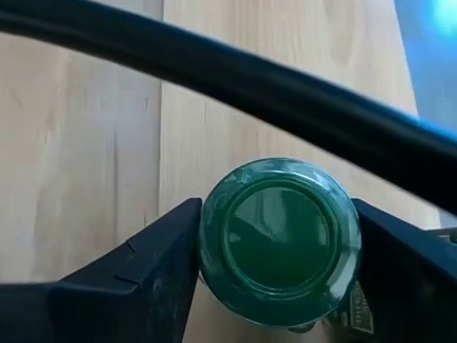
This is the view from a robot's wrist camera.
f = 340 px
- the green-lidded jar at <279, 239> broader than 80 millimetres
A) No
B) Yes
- A)
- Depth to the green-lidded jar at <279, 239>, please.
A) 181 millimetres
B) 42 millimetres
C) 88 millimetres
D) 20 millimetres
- C)
